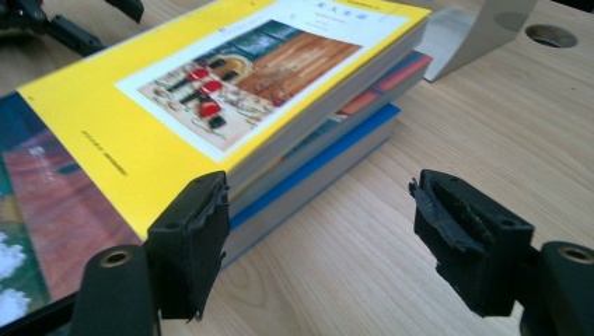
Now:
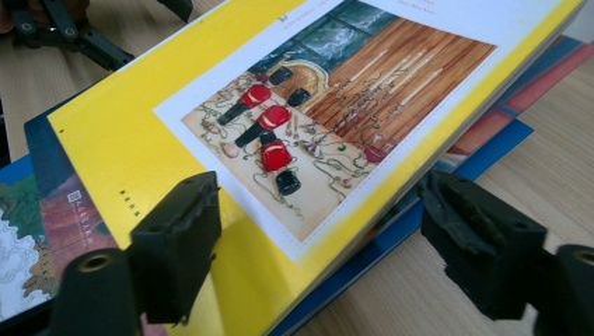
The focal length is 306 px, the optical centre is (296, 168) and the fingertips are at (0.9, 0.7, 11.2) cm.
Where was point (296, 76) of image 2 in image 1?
[229, 64]
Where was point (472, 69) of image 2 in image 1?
[346, 57]
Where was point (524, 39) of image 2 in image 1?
[379, 43]
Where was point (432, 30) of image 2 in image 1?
[324, 38]
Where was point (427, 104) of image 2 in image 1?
[316, 75]
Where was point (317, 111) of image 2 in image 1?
[242, 83]
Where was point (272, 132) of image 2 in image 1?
[208, 95]
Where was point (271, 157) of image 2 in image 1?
[205, 108]
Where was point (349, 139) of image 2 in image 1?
[263, 96]
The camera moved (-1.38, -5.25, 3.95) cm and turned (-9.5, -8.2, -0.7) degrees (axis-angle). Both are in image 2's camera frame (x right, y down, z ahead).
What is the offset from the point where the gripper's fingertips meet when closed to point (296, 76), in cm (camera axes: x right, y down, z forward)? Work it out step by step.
In image 1: (229, 64)
Lens distortion: small
Without the rotation = (229, 64) rotated by (9.5, 8.2, 0.7) degrees = (272, 6)
Disparity in y = 6 - 76 = -70 px
Pixels from centre = 6 - 168 = -162 px
Depth = (focal length * move down - pixels from centre * move ahead) / disparity = (306 * (-5.25) - (-162) * 3.95) / (-70) = (-1606.5 - (-639.9)) / (-70) = -966.6 / (-70) = 13.8 cm
Right of the camera = (x - centre x) * depth / focal length = (296 - 296) * 13.8 / 306 = 0.0 cm
Down from the camera = (y - centre y) * depth / focal length = (76 - 168) * 13.8 / 306 = -4.1 cm
Offset = (right, down, depth) - fingertips = (0.0, -4.1, 13.8) - (0.9, 0.7, 11.2) = (-0.9, -4.8, 2.6) cm
Is that point where the fingertips would close? no
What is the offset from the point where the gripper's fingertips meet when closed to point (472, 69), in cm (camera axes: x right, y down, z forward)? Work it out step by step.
In image 1: (346, 57)
Lens distortion: small
Without the rotation = (346, 57) rotated by (9.5, 8.2, 0.7) degrees = (400, -9)
Disparity in y = -9 - 69 = -78 px
Pixels from centre = -9 - 168 = -177 px
Depth = (focal length * move down - pixels from centre * move ahead) / disparity = (306 * (-5.25) - (-177) * 3.95) / (-78) = (-1606.5 - (-699.15)) / (-78) = -907.35 / (-78) = 11.6 cm
Right of the camera = (x - centre x) * depth / focal length = (472 - 296) * 11.6 / 306 = 6.7 cm
Down from the camera = (y - centre y) * depth / focal length = (69 - 168) * 11.6 / 306 = -3.8 cm
Offset = (right, down, depth) - fingertips = (6.7, -3.8, 11.6) - (0.9, 0.7, 11.2) = (5.8, -4.5, 0.4) cm
Is that point where the fingertips would close? no
